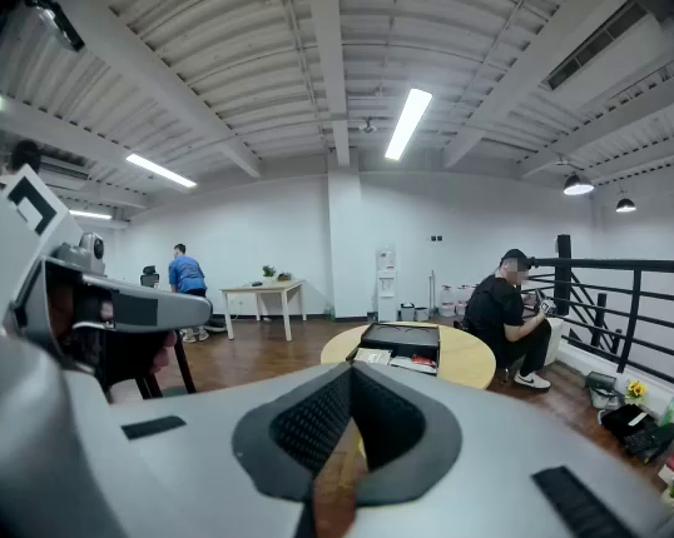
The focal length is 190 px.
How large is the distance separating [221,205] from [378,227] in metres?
3.050

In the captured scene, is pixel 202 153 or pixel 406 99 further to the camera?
pixel 202 153

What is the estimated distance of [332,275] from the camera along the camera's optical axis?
3047 mm

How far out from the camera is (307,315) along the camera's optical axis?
10.785 ft

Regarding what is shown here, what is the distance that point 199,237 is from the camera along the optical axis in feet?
11.296

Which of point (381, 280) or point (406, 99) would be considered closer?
point (406, 99)

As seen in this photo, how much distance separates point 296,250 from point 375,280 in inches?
57.11

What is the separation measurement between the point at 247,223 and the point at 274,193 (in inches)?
29.61

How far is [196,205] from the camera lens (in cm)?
340.8

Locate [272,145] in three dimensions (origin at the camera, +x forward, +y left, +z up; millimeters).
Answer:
(2690, 1060, 1988)

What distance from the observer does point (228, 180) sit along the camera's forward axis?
3293 mm

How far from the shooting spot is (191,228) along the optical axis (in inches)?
136.09

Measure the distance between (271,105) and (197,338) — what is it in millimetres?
3237

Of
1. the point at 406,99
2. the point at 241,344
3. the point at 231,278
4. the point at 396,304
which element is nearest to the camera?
the point at 406,99

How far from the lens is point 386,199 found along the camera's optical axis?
10.031 feet

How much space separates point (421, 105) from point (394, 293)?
2.393 m

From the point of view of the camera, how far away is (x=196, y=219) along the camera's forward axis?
3430 mm

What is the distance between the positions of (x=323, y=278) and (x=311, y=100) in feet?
8.426

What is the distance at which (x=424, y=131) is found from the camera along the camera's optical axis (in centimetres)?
231.7

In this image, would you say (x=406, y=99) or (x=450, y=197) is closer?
(x=406, y=99)

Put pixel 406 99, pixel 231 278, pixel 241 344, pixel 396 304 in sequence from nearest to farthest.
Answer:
1. pixel 406 99
2. pixel 241 344
3. pixel 396 304
4. pixel 231 278

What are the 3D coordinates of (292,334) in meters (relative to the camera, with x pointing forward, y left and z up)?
(2.631, 0.650, -0.949)

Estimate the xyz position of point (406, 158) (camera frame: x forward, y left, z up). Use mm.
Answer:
(2941, -1206, 1971)
